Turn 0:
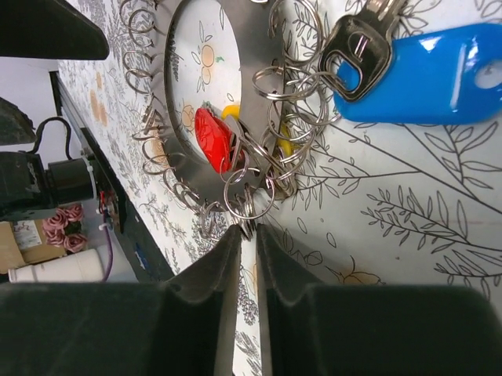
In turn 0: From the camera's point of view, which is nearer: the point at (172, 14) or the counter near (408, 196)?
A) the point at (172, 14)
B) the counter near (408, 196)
B
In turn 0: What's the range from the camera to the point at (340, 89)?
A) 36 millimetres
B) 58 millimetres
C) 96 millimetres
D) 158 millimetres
C
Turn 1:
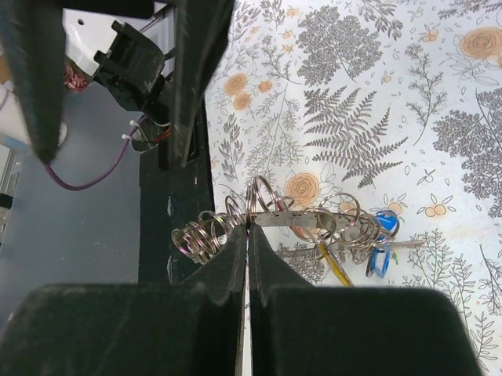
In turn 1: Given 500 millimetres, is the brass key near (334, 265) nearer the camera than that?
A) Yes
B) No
A
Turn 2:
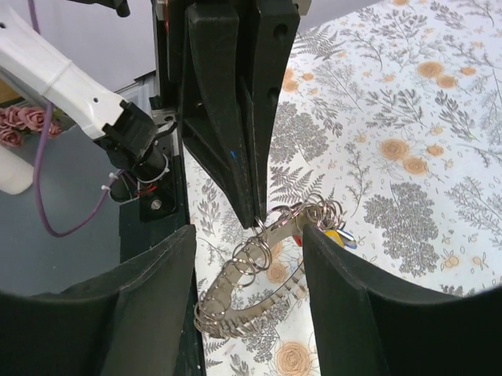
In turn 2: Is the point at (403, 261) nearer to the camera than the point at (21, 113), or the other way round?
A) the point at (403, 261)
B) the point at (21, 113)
A
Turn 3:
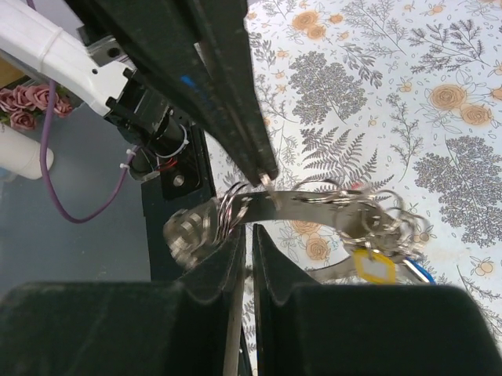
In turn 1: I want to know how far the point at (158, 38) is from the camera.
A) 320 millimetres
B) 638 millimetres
B
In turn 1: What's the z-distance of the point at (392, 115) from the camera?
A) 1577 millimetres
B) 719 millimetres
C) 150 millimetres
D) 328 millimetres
D
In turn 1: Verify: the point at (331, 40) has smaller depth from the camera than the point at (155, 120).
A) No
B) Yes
B
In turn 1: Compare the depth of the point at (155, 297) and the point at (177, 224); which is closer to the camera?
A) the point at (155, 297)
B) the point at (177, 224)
A
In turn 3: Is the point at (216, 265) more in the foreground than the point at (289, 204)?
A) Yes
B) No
A
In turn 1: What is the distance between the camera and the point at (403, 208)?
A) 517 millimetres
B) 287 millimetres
B
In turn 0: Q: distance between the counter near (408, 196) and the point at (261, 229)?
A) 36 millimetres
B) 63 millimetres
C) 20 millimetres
B
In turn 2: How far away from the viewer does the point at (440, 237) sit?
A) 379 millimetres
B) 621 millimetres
A
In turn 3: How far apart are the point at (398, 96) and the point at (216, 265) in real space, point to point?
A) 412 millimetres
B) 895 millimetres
A
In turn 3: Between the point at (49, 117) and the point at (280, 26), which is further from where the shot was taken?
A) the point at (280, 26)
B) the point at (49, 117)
A
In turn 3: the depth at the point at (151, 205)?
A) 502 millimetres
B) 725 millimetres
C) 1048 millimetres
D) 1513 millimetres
A
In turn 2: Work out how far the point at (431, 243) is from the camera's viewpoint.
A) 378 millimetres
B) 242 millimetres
A
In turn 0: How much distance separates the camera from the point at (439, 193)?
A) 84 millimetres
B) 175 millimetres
A
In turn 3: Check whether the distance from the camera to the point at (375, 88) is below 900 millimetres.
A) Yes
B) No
A
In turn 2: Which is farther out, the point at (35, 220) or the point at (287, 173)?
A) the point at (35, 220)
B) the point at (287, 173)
A
